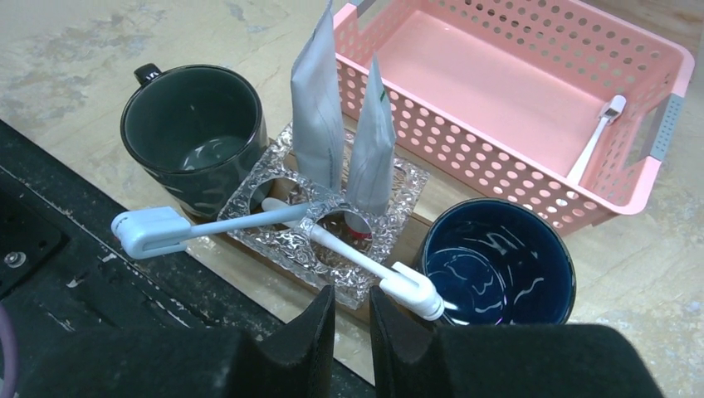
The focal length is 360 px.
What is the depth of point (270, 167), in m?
0.232
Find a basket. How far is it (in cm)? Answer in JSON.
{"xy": [505, 70], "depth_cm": 42.1}
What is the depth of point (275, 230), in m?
0.220
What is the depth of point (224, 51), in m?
0.414
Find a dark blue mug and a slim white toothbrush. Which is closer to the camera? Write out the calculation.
Dark blue mug: at (492, 257), depth ≈ 26.9 cm
Slim white toothbrush: at (612, 109), depth ≈ 38.0 cm
Depths: 26.9 < 38.0
Closer: dark blue mug
